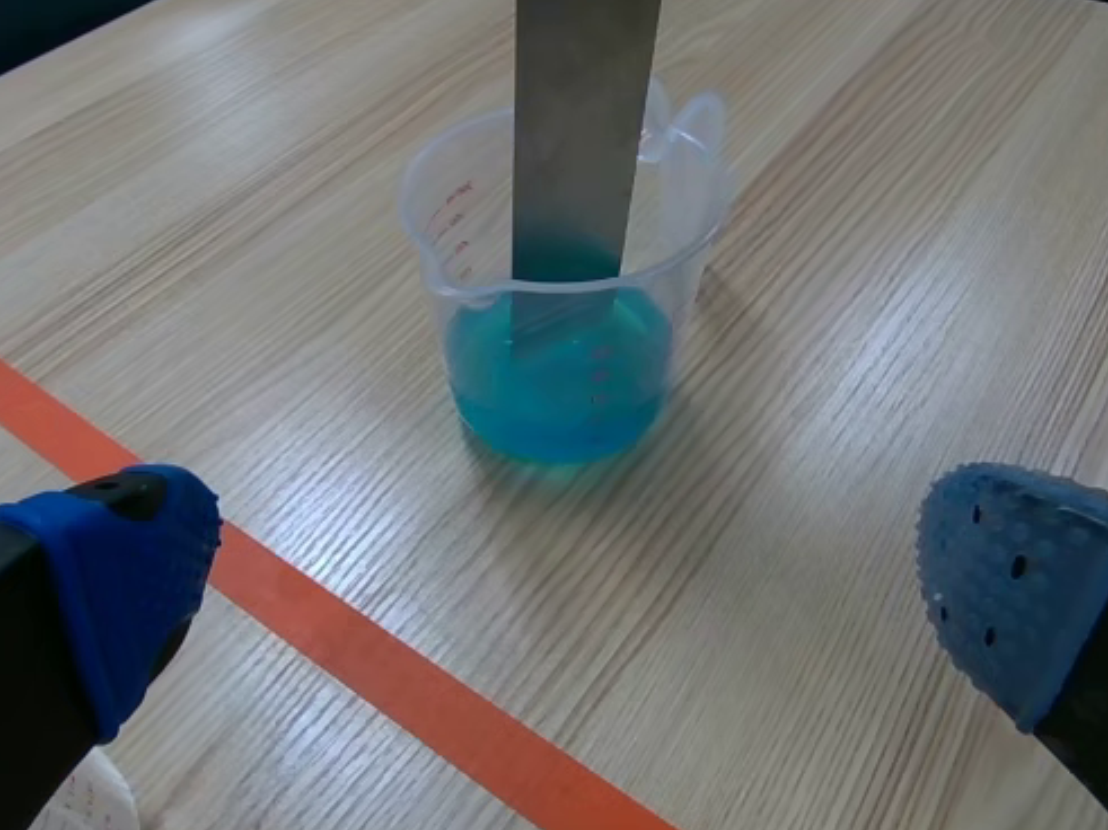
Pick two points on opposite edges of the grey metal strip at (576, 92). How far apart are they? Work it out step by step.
True size: about 3.3 cm
Endpoints: (515, 91), (646, 95)
Apparent size = sqrt((646 - 515)^2 + (95 - 91)^2) = 131 px
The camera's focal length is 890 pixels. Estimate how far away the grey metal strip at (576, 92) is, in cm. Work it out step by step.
Distance = focal length * true size / apparent size = 890 * 3.3 / 131 = 22.4 cm
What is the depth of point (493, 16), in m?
0.498
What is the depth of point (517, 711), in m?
0.236
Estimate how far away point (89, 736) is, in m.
0.092
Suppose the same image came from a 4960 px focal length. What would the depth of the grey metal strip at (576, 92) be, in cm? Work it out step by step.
Distance = focal length * true size / apparent size = 4960 * 3.3 / 131 = 124.9 cm
